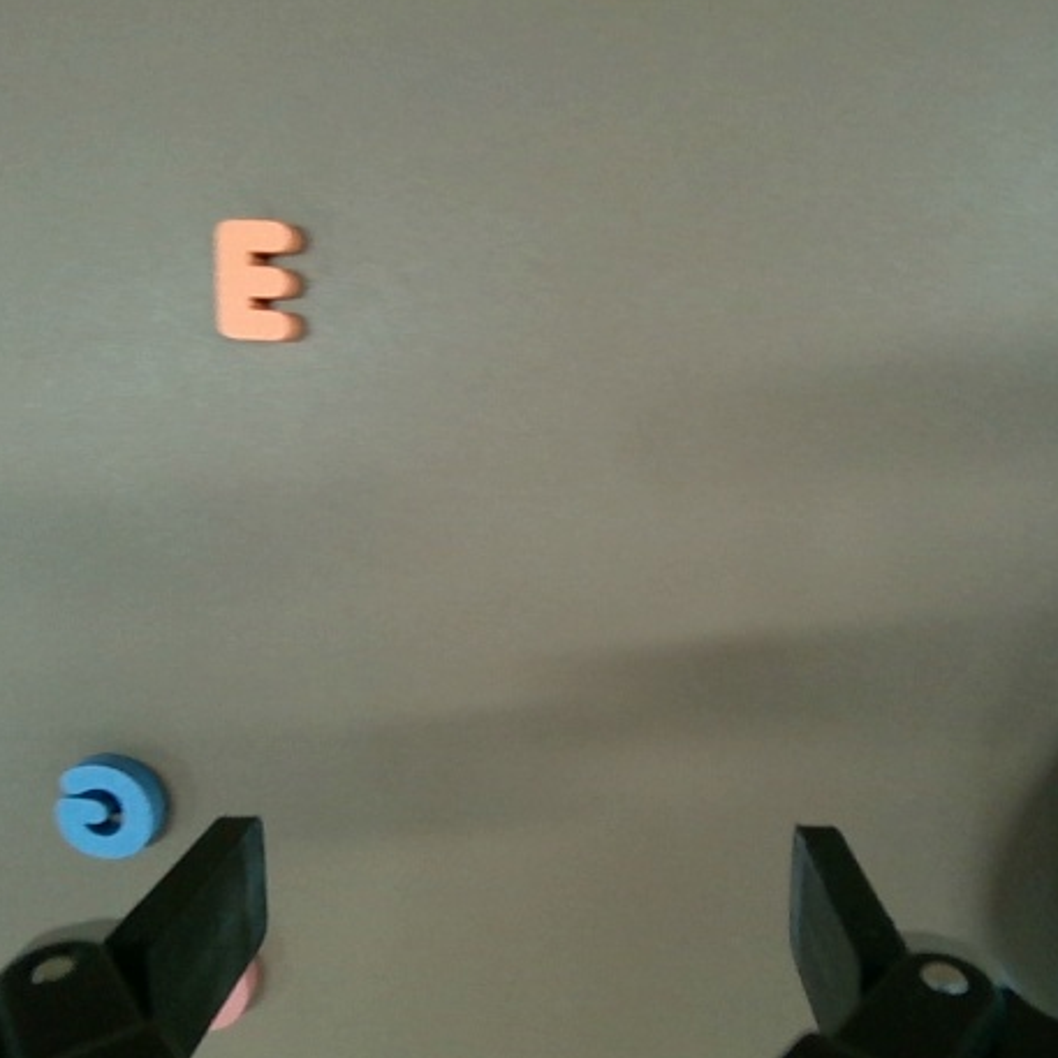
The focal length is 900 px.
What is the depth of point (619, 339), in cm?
24.4
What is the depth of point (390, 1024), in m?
0.291
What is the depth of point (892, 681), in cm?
25.6
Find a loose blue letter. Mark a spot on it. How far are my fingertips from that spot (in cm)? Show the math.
Where the fingertips would meet: at (529, 867), depth ≈ 16.4 cm
Loose blue letter: at (112, 804), depth ≈ 27.8 cm
Ahead = object depth - fingertip depth = 27.8 - 16.4 = 11.4 cm
Right of the fingertips ≈ -13.8 cm
Down from the fingertips ≈ 2.4 cm
Distance = √(ahead² + right² + down²) = √(11.4² + (-13.8)² + 2.4²) = 18.1 cm
